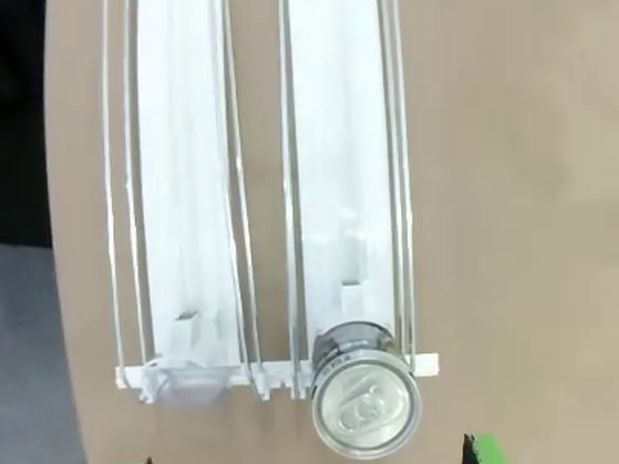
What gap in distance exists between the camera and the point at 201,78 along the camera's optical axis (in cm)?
40.3

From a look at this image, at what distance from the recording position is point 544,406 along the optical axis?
0.414 m

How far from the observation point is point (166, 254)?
40.7cm

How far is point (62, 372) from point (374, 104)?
1.285 meters

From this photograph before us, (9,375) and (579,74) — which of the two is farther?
(9,375)

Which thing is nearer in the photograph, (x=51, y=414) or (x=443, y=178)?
(x=443, y=178)

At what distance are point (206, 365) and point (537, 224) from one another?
27.0 centimetres

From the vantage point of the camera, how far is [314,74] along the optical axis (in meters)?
0.397

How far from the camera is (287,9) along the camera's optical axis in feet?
1.299

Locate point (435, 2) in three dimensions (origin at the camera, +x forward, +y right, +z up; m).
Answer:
(0.400, 0.098, 0.179)

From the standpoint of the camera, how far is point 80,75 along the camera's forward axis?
0.408 metres

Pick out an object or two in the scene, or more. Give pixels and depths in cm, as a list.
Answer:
- can (365,401): 26.3 cm

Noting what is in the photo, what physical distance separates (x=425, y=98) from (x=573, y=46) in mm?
136

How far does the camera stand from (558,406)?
0.414 m

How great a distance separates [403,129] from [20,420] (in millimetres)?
1443

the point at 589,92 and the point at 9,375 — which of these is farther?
the point at 9,375

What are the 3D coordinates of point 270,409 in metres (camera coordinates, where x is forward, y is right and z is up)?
(0.417, -0.030, -0.138)

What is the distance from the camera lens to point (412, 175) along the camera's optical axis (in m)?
0.408
